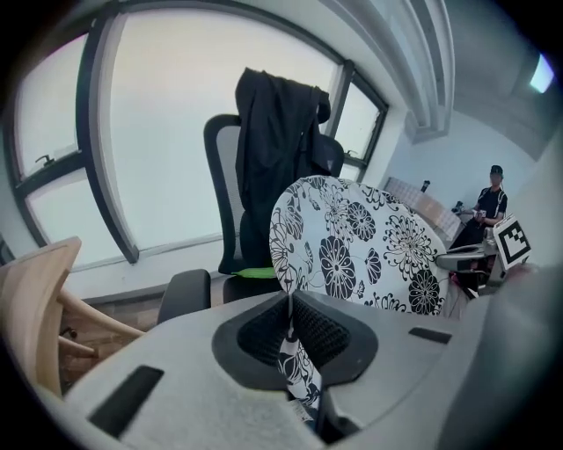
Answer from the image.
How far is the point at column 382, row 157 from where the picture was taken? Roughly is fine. It's 137 cm away.
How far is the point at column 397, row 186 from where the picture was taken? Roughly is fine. It's 157 cm away.
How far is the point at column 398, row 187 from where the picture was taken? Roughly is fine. It's 156 cm away.
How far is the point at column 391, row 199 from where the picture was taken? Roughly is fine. It's 24 cm away.
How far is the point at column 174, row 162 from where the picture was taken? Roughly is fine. It's 55 cm away.
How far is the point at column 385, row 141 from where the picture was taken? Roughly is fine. It's 127 cm away.
